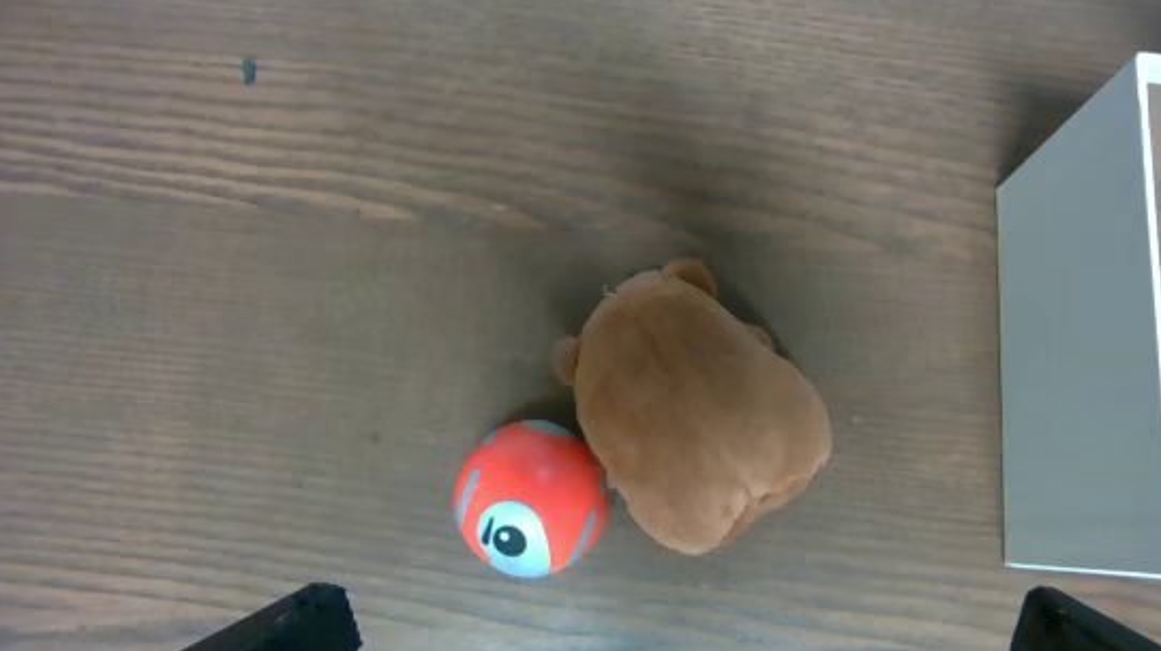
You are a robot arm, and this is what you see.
**Question:** Looking at the picture, what's the actual width of the brown plush toy? Round it.
**Answer:** My estimate is 3 inches.

**Question:** Straight-line distance, the orange ball at (532,506) to the brown plush toy at (703,420)? Round it.
**Answer:** Close to 3 inches.

